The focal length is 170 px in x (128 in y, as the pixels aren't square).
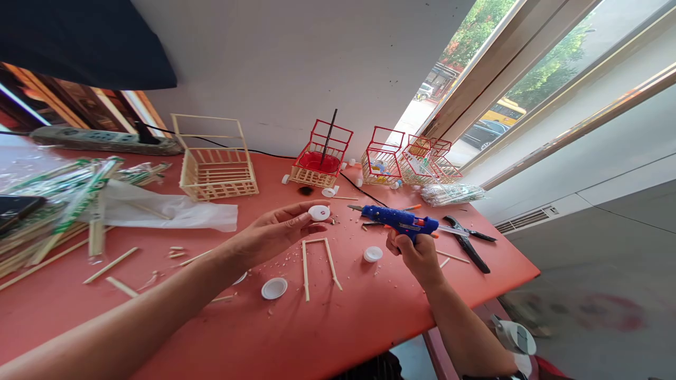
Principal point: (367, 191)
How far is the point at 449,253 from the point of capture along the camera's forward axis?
16.20 inches

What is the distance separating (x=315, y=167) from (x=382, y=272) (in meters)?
0.34

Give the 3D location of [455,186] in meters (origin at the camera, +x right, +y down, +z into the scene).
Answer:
(0.290, -0.023, 0.556)

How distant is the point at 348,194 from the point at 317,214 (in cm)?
21.4

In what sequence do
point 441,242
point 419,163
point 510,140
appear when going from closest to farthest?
point 441,242 < point 419,163 < point 510,140

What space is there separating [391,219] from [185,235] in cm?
39.3

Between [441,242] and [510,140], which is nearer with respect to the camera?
[441,242]

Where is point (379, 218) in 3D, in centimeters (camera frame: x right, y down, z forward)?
(1.6, 4.8, 22.7)

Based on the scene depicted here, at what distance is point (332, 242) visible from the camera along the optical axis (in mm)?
334

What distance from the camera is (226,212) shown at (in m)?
0.30

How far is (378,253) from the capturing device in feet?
1.08

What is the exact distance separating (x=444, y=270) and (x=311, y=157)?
0.47 m

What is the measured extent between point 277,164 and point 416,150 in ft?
1.79

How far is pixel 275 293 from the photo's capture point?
0.24m

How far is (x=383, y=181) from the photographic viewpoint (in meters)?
0.49

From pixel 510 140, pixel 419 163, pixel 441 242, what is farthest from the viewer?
pixel 510 140

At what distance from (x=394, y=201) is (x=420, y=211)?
0.09 meters

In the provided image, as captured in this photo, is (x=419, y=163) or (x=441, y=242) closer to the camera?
(x=441, y=242)

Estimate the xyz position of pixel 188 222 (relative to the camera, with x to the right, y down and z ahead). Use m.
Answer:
(-0.283, 0.063, 0.267)

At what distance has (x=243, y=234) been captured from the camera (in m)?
0.21

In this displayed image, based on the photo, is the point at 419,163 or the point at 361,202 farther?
the point at 419,163

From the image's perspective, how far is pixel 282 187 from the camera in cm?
40.5

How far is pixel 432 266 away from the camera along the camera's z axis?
0.801 feet
